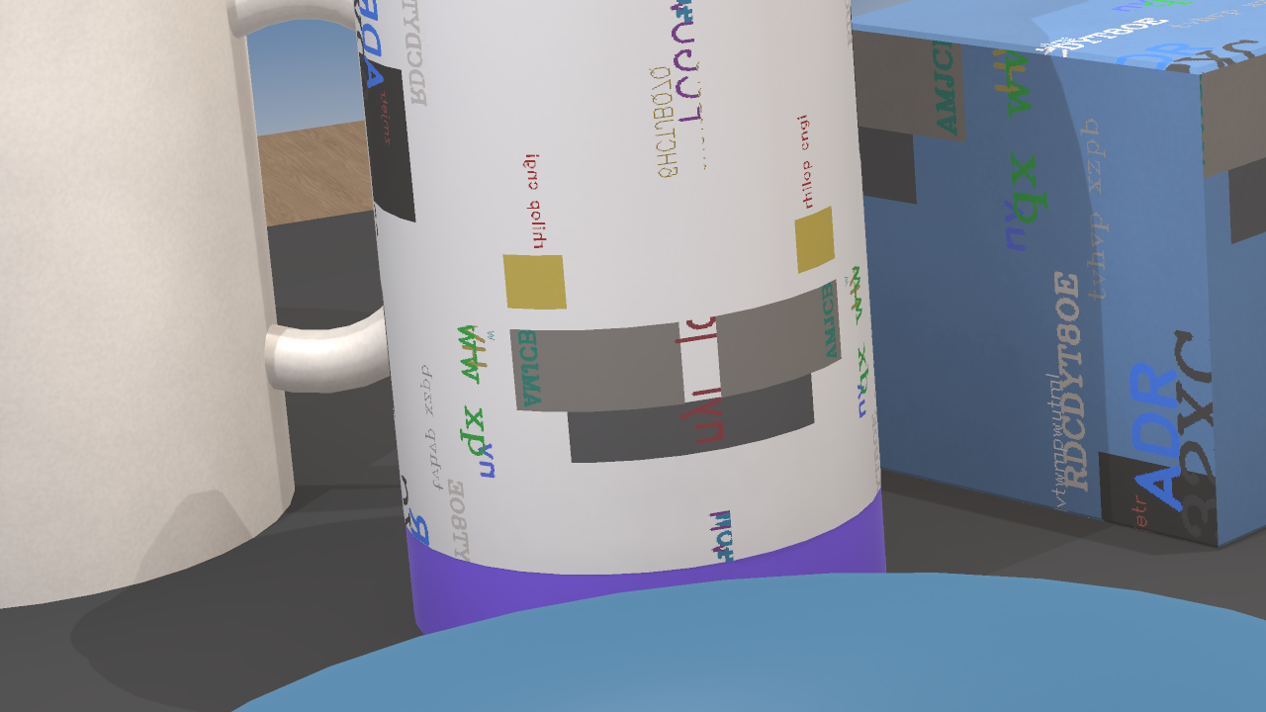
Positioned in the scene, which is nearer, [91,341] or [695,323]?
[695,323]

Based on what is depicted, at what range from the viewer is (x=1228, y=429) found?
586mm

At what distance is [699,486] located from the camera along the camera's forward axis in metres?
0.55

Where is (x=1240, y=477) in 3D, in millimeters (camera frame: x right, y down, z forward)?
(88, 18, 589)

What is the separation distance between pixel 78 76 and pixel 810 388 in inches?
4.69

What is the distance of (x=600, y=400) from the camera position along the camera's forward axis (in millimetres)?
547

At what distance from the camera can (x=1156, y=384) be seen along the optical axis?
589 millimetres

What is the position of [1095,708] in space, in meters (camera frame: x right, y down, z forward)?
(0.058, 0.044, 0.506)

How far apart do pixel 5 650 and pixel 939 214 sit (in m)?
0.15

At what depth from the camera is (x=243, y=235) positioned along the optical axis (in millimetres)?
623

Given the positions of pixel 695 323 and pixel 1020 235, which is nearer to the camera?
pixel 695 323

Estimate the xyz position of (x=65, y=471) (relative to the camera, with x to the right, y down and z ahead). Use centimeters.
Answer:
(-8.4, 1.7, 60.3)

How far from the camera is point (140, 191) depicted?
600mm

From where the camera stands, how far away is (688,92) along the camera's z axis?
53.7cm

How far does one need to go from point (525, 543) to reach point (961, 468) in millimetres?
94

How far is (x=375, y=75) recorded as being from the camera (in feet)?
1.82

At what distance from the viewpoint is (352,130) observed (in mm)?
5133

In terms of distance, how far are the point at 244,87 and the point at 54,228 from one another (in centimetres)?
4.6

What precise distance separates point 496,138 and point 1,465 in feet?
0.35

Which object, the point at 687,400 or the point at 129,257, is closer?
the point at 687,400
